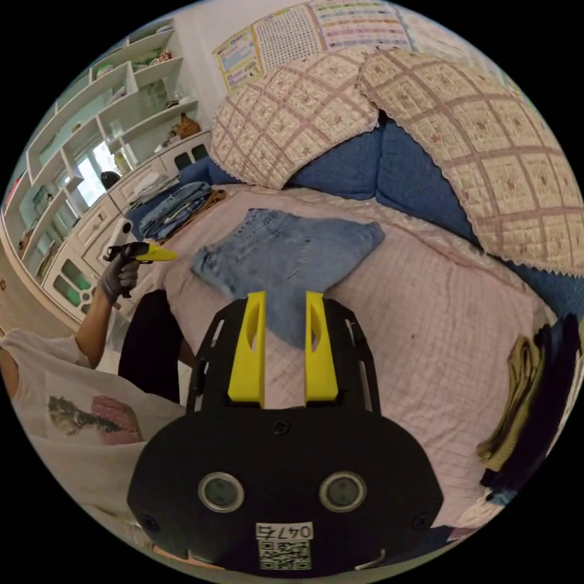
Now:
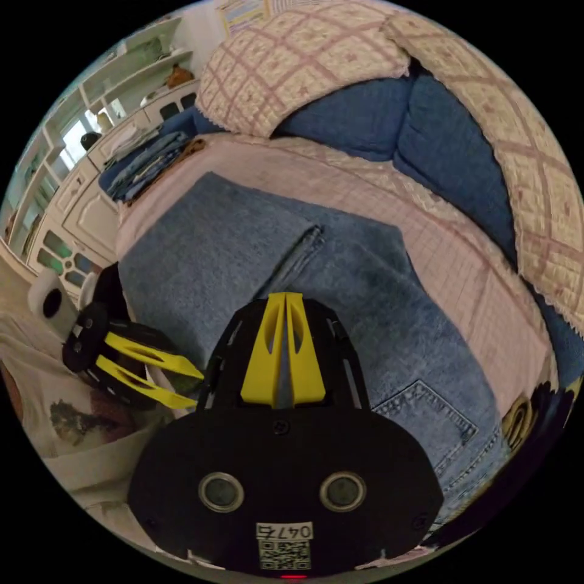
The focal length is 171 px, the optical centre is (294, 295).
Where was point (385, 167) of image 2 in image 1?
[371, 203]
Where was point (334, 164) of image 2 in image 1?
[334, 206]
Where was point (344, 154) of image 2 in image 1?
[340, 198]
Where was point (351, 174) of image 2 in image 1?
[348, 212]
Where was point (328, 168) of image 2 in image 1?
[331, 210]
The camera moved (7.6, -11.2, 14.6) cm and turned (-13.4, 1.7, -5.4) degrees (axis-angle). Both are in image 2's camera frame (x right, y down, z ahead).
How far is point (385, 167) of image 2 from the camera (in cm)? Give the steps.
In image 1: (371, 203)
Lens distortion: too large to triangulate
Depth by eye ≈ 41.0 cm
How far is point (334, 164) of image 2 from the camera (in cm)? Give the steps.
In image 1: (334, 206)
Lens distortion: too large to triangulate
Depth by eye ≈ 42.6 cm
